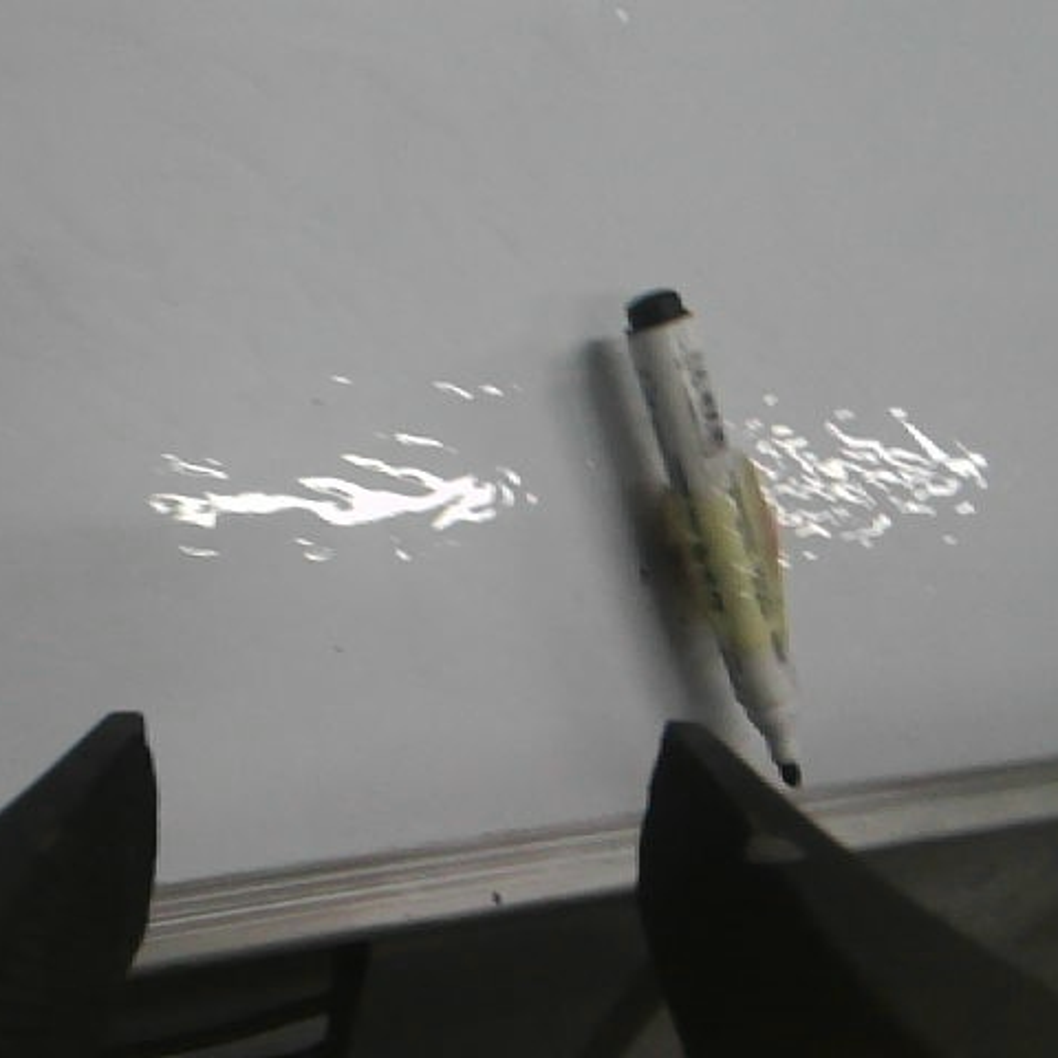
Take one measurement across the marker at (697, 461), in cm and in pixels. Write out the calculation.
Real size ≈ 10.6 cm
Edge pixels: (634, 303), (795, 706)
Apparent size = sqrt((795 - 634)^2 + (706 - 303)^2) = 434 px
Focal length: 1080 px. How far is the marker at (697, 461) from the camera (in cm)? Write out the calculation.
Depth = focal length * real size / apparent size = 1080 * 10.6 / 434 = 26.4 cm
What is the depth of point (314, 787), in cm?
26.0
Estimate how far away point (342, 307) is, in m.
0.254
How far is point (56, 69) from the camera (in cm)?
23.5
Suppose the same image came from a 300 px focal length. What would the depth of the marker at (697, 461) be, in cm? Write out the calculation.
Depth = focal length * real size / apparent size = 300 * 10.6 / 434 = 7.3 cm
